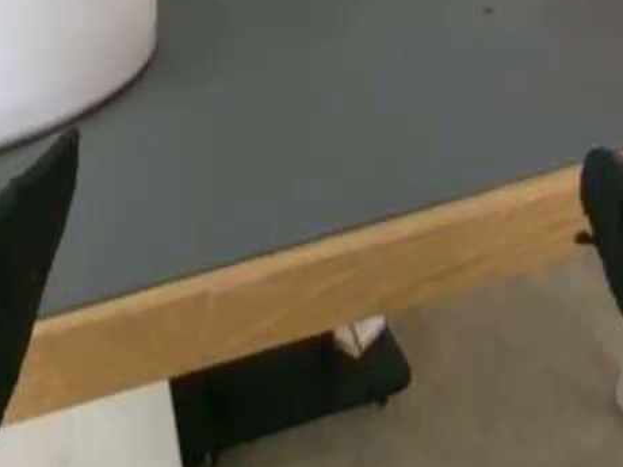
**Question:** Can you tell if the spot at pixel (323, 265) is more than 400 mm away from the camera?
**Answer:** No.

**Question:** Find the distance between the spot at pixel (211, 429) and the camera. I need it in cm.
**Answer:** 128.2

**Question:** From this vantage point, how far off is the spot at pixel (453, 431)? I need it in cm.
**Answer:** 131.1

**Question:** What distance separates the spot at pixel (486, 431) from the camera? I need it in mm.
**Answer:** 1309

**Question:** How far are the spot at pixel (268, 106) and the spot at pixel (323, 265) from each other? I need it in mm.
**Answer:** 98

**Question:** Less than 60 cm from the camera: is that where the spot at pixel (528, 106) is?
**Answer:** Yes.

